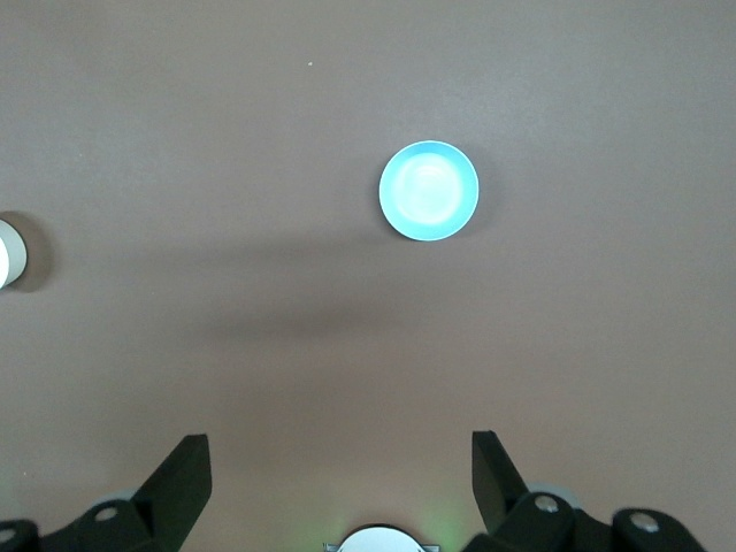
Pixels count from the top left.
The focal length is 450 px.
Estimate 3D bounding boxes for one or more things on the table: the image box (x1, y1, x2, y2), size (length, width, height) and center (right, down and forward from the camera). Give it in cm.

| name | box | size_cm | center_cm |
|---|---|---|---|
| light blue bowl | [379, 140, 478, 241] | [12.0, 11.8, 2.5] | [7.6, -10.6, 56.4] |

